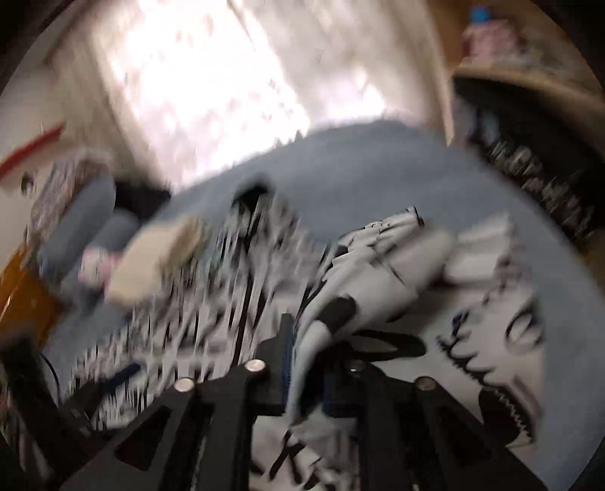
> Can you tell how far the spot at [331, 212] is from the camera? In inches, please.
The spot at [331, 212] sits about 19.8 in away.
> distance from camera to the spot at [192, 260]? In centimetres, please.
The spot at [192, 260] sits about 58.6 cm away.
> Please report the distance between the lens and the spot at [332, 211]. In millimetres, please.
Its depth is about 504 mm.
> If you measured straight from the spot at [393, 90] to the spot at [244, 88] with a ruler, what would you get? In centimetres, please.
About 77.6 cm, straight-line.
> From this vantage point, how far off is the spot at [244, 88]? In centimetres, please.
Roughly 97.1 cm from the viewpoint.
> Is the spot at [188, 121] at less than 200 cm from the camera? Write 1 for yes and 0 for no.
1
